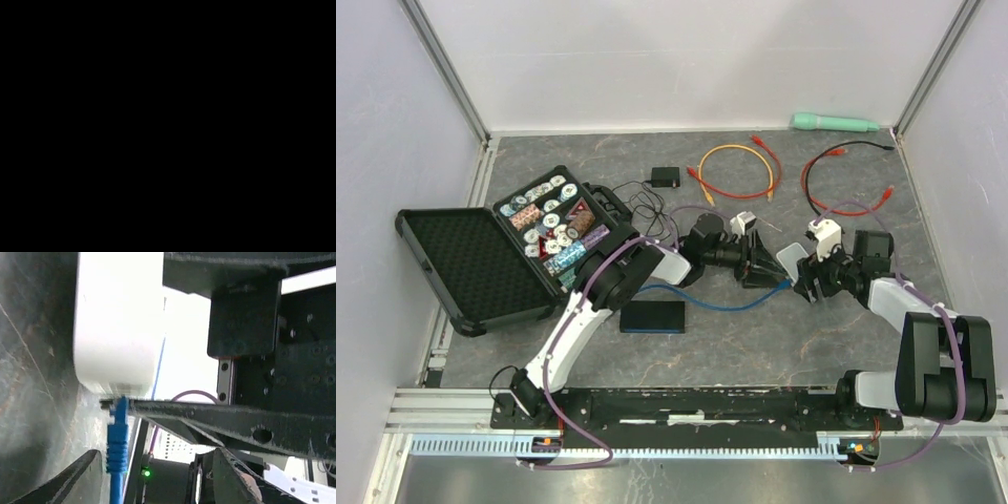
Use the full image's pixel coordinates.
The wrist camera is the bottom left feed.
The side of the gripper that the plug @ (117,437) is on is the left.
